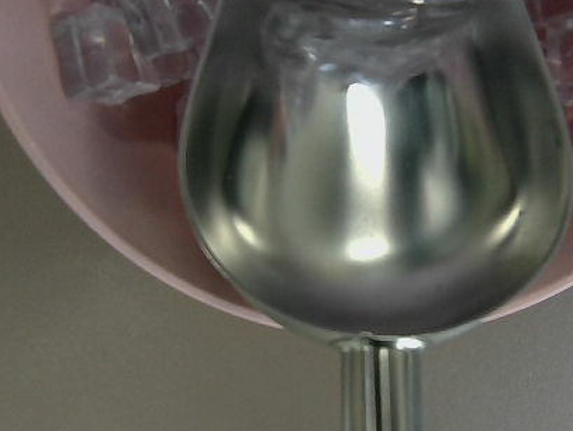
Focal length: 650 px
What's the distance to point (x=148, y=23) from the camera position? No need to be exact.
20 cm
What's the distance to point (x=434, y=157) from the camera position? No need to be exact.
15 cm
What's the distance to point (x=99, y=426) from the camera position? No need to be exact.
32 cm
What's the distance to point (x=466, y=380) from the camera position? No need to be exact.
30 cm
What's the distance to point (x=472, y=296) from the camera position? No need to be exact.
14 cm
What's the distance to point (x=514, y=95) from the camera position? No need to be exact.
15 cm
